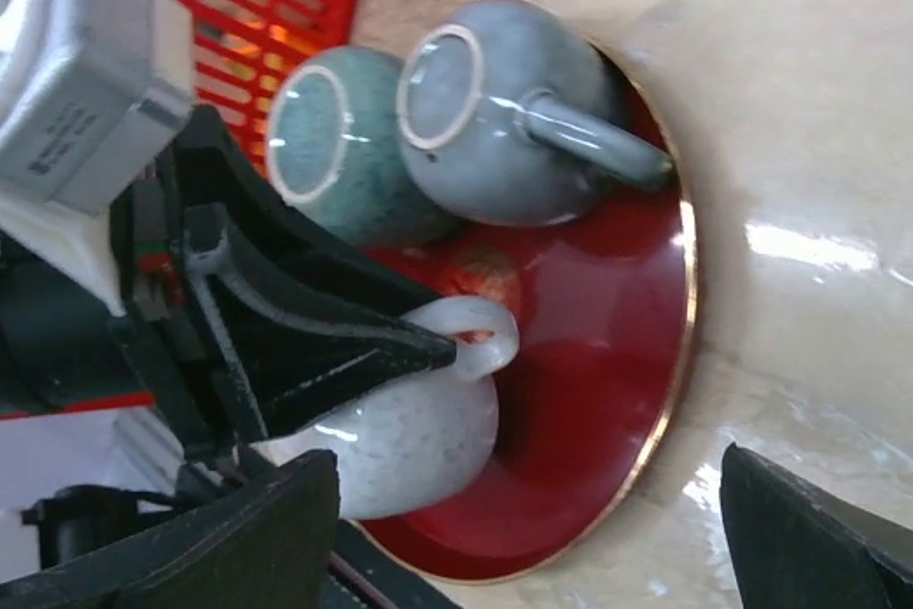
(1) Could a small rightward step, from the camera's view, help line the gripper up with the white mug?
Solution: no
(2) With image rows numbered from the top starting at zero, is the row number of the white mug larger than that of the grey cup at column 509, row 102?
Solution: yes
